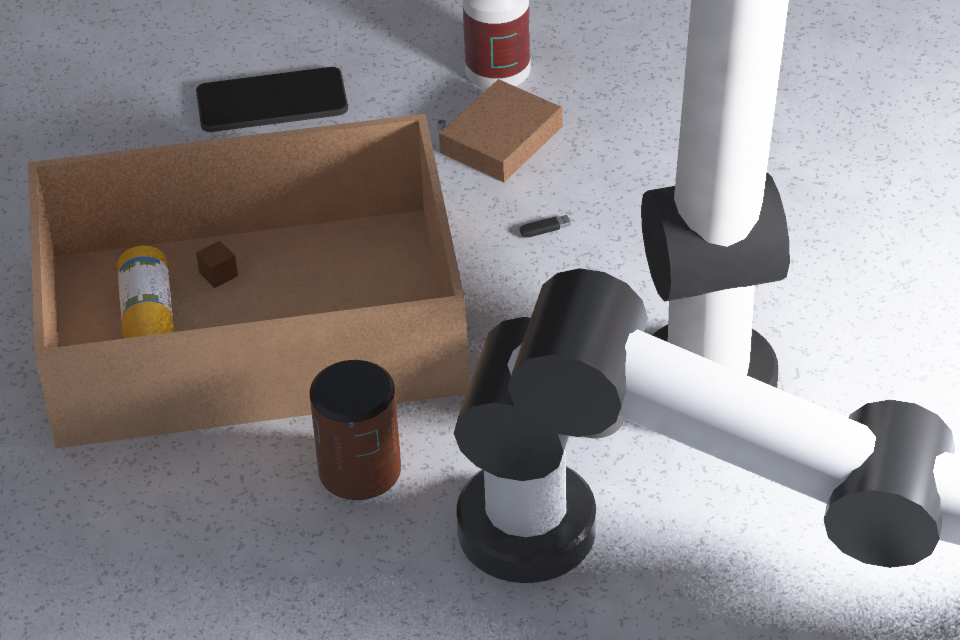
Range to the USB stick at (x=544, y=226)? Close to 2.45 m.
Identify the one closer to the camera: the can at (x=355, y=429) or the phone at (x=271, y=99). Looks like the can.
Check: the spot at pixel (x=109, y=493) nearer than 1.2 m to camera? No.
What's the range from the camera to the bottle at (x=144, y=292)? It's about 2.34 m away.
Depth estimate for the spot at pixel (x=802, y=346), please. That's 2.34 m.
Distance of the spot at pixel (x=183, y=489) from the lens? About 2.24 m.
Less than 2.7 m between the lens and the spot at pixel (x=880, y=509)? Yes.
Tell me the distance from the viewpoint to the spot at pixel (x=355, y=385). Approximately 2.17 m.
